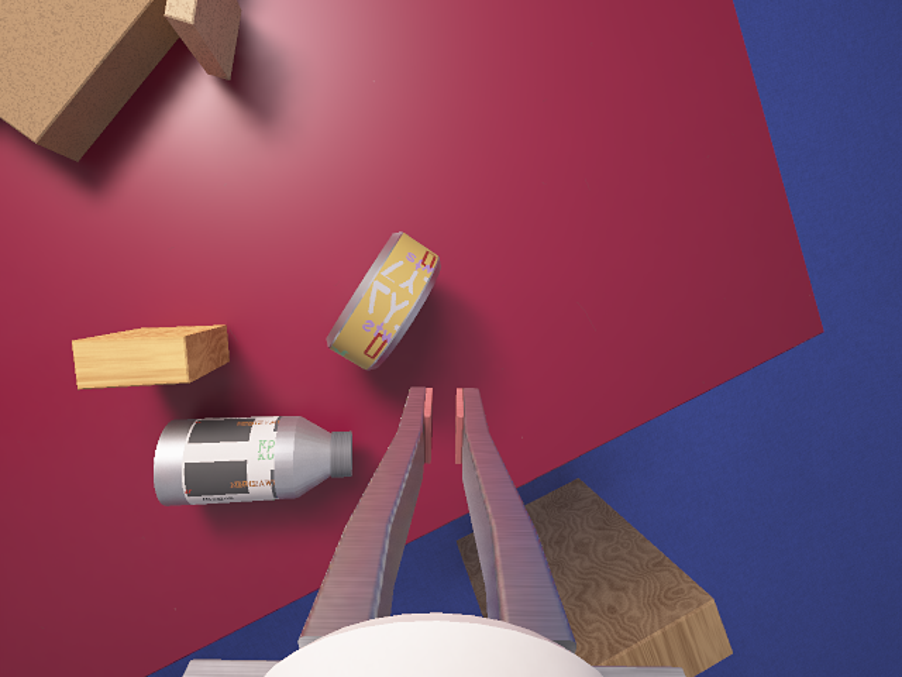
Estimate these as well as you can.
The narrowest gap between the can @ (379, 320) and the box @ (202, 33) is 14.2 cm.
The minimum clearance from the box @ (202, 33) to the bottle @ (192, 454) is 21.7 cm.
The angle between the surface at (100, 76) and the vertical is 1 degree.
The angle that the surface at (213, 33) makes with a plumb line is 0 degrees.
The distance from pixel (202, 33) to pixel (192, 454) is 23.4 cm.
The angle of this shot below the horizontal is 78 degrees.
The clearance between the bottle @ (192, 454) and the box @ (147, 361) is 3.2 cm.
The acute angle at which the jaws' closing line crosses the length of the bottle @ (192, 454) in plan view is 0 degrees.
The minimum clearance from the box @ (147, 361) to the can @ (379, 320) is 6.9 cm.
